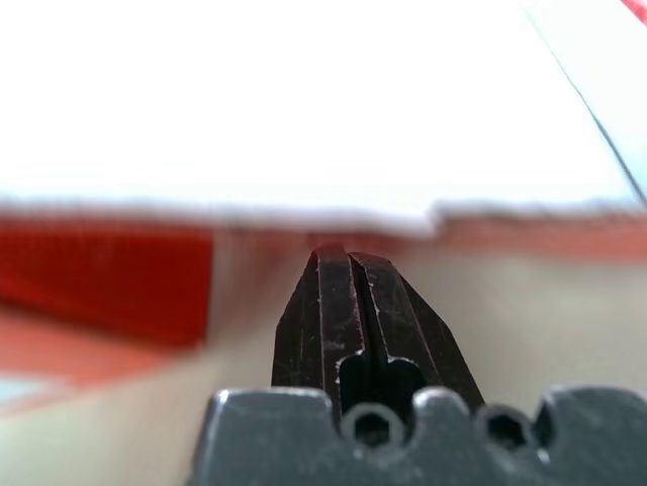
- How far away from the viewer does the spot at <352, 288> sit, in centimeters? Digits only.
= 7.2
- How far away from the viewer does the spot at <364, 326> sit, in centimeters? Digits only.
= 6.7
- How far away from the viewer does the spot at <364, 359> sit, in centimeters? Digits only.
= 6.2
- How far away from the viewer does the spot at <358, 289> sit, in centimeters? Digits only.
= 7.3
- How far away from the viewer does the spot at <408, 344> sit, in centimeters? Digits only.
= 6.4
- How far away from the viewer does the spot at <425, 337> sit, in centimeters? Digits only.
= 6.6
